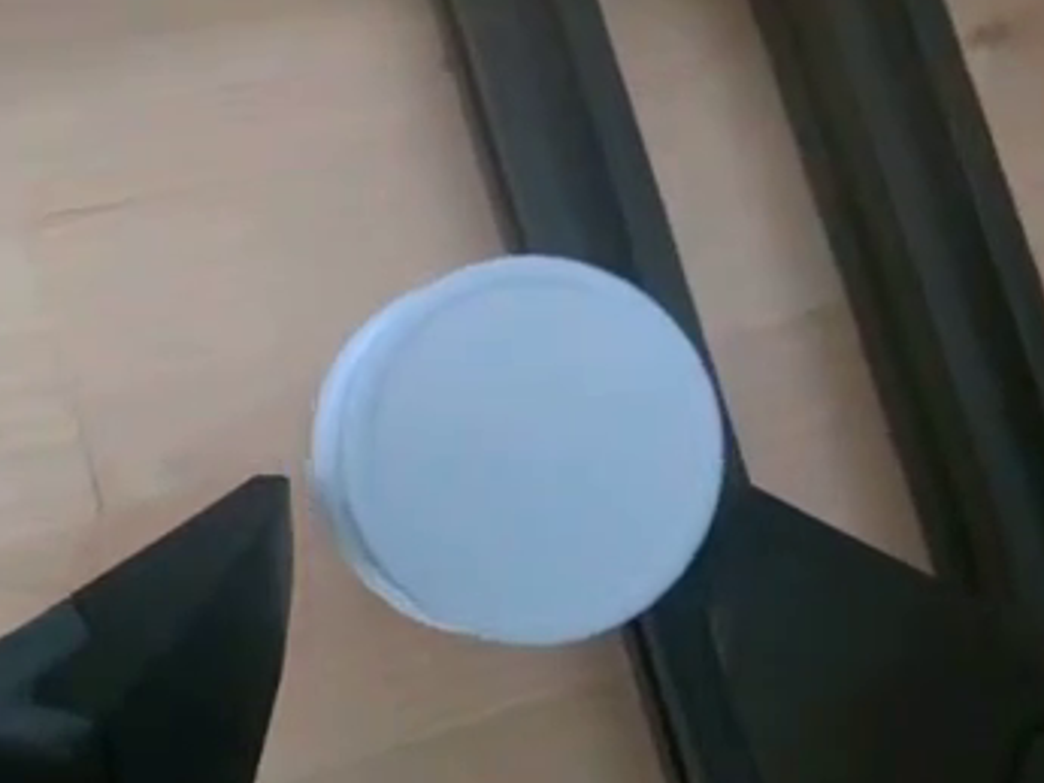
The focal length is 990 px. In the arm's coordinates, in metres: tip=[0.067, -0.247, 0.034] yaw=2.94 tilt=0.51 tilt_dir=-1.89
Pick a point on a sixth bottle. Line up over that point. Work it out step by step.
Sixth bottle: pixel (518, 448)
Spot straight below the gripper: (505, 539)
Gap right in the image ≈ -0.002 m
Gap up in the image ≈ 0.009 m
Image right, in the arm's axes = (cos(yaw), sin(yaw)) = (cos(2.94), sin(2.94)) = (-0.980, 0.200)
Image up, in the arm's axes = (-sin(yaw), cos(yaw)) = (-0.200, -0.980)
Move = gap right × image right + gap up × image up = -0.002 × (-0.980, 0.200) + 0.009 × (-0.200, -0.980) = (0.000, -0.009) m
New position = tip + move = (0.067, -0.247) + (0.000, -0.009) = (0.067, -0.256) m
Distance to move = √(0.000² + (-0.009)²) = 0.009 m
Lined up to begin with (within 0.02 m)? 0.009 < 0.02, so yes
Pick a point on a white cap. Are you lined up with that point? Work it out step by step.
White cap: pixel (655, 512)
Spot straight below the gripper: (505, 539)
Gap right in the image ≈ 0.012 m
Gap up in the image ≈ 0.002 m
Image right, in the arm's axes = (cos(yaw), sin(yaw)) = (cos(2.94), sin(2.94)) = (-0.980, 0.200)
Image up, in the arm's axes = (-sin(yaw), cos(yaw)) = (-0.200, -0.980)
Move = gap right × image right + gap up × image up = 0.012 × (-0.980, 0.200) + 0.002 × (-0.200, -0.980) = (-0.012, 0.000) m
New position = tip + move = (0.067, -0.247) + (-0.012, 0.000) = (0.055, -0.247) m
Distance to move = √((-0.012)² + 0.000²) = 0.012 m
Lined up (within 0.02 m)? 0.012 < 0.02, so yes
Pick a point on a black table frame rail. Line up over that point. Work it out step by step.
Black table frame rail: pixel (564, 107)
Spot straight below the gripper: (505, 539)
Gap right in the image ≈ 0.014 m
Gap up in the image ≈ 0.064 m
Image right, in the arm's axes = (cos(yaw), sin(yaw)) = (cos(2.94), sin(2.94)) = (-0.980, 0.200)
Image up, in the arm's axes = (-sin(yaw), cos(yaw)) = (-0.200, -0.980)
Move = gap right × image right + gap up × image up = 0.014 × (-0.980, 0.200) + 0.064 × (-0.200, -0.980) = (-0.027, -0.060) m
New position = tip + move = (0.067, -0.247) + (-0.027, -0.060) = (0.040, -0.307) m
Distance to move = √((-0.027)² + (-0.060)²) = 0.066 m
Lined up to begin with (within 0.02 m)? 0.066 ≥ 0.02, so no
